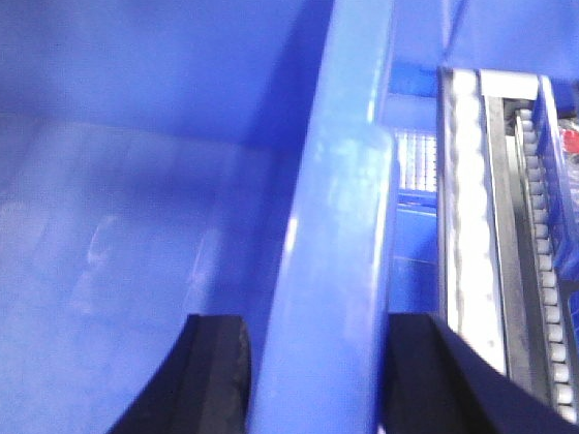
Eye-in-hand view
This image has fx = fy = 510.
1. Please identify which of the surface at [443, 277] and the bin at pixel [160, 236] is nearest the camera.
the bin at pixel [160, 236]
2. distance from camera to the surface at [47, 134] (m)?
0.322 metres
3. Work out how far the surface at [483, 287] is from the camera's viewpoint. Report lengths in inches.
15.5 inches
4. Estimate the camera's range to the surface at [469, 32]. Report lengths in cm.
44.8 centimetres
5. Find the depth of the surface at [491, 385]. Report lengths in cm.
8.2 centimetres
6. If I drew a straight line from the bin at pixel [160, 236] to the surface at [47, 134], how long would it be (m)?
0.102 metres
